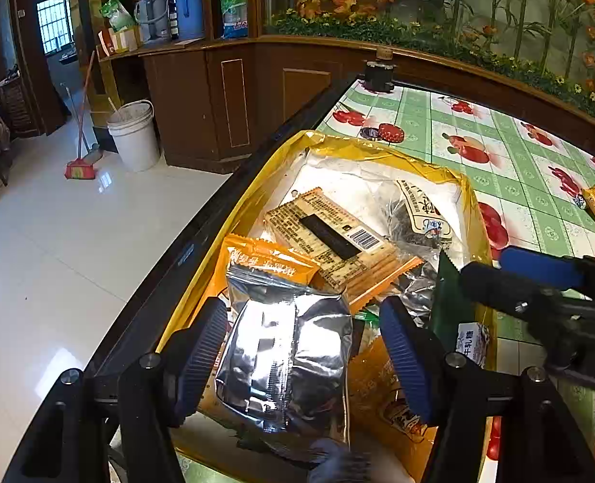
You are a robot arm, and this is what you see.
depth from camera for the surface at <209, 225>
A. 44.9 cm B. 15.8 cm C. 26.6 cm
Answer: C. 26.6 cm
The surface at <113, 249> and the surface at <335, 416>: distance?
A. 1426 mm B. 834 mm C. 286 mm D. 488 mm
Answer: A. 1426 mm
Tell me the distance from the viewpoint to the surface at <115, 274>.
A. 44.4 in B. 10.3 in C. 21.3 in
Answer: A. 44.4 in
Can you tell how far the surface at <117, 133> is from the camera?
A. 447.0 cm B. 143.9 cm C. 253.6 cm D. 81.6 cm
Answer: B. 143.9 cm
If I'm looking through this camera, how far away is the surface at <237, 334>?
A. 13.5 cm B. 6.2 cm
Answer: A. 13.5 cm
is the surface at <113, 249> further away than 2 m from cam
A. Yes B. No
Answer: B. No
